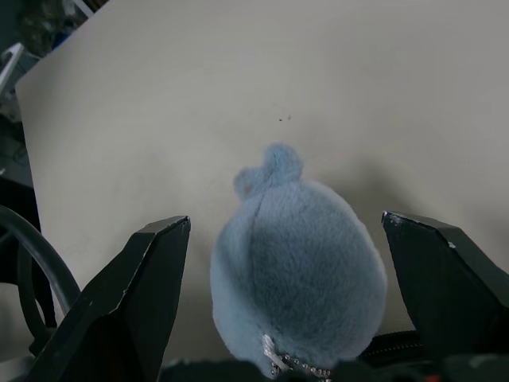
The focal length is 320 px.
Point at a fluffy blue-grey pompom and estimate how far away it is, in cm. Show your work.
Location: (298, 254)
Edge pixels: (230, 219), (362, 351)
Apparent size = sqrt((362 - 230)^2 + (351 - 219)^2) = 187 px
True size: about 5.9 cm
Distance from the camera = focal length * true size / apparent size = 320 * 5.9 / 187 = 10.1 cm
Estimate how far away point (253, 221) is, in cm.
10.1
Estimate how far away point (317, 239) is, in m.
0.097
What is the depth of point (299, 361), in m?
0.093
